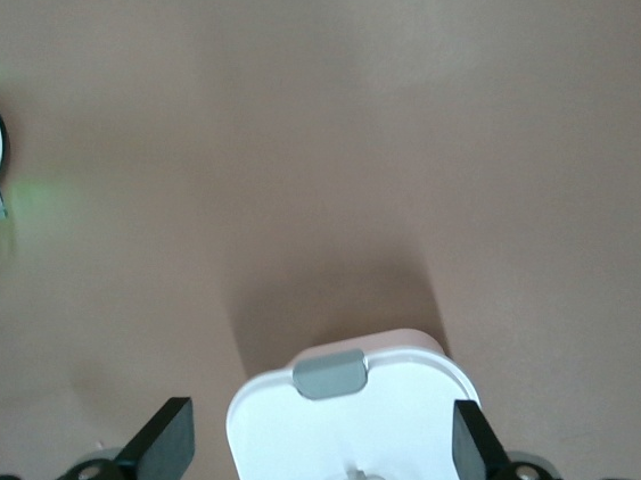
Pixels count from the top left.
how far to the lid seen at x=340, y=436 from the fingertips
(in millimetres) Approx. 251 mm.
